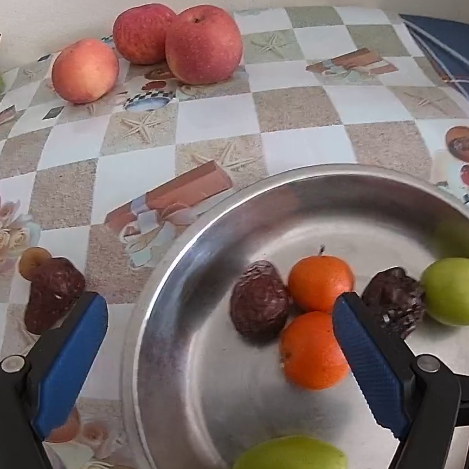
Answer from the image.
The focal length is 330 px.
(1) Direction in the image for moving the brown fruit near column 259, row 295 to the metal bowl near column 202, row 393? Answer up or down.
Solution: down
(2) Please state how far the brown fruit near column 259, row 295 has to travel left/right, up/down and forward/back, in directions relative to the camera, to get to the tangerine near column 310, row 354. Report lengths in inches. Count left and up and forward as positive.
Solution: (-0.9, -0.9, -0.8)
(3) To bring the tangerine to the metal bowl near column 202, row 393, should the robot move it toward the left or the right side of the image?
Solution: left
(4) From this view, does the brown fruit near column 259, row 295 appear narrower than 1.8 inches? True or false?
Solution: True.
